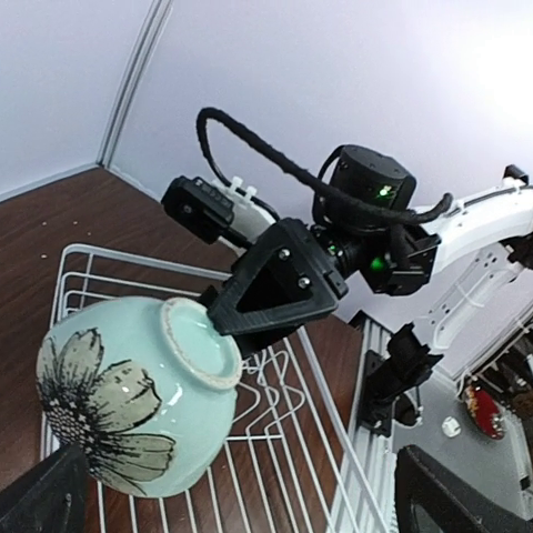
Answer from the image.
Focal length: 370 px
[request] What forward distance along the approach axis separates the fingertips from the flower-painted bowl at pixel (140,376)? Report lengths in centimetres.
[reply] 5.7 centimetres.
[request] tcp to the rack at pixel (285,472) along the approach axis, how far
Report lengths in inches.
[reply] 8.9 inches.
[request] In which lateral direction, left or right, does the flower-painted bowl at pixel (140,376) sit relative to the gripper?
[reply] Left.
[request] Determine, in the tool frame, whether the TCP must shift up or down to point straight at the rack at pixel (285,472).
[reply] Down.
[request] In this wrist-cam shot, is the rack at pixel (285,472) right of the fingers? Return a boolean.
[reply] True
